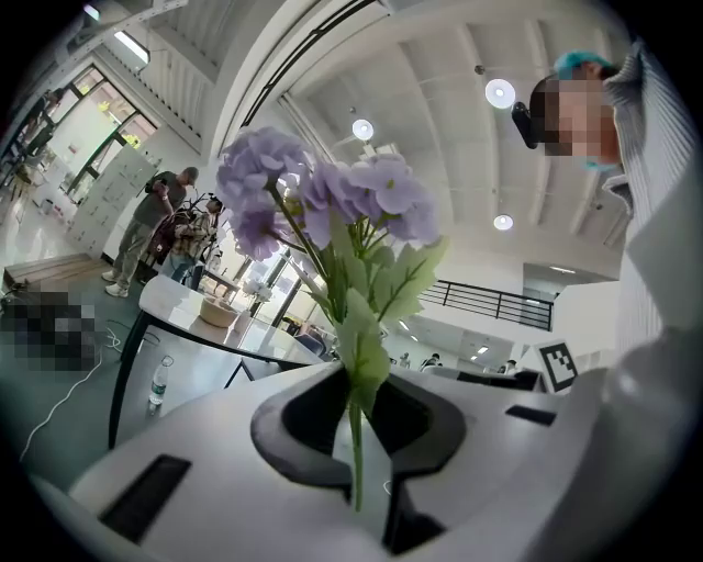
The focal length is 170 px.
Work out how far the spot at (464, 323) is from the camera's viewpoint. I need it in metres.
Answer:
Its depth is about 4.29 m.
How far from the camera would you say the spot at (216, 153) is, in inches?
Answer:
Looks like 84 in.
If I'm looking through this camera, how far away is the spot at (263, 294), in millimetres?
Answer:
About 880 mm from the camera.
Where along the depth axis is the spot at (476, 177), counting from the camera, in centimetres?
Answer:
Roughly 381 cm.
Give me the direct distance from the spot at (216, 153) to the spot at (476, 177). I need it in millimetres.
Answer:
roughly 6512 mm
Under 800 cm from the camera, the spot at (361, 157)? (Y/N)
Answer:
Y.
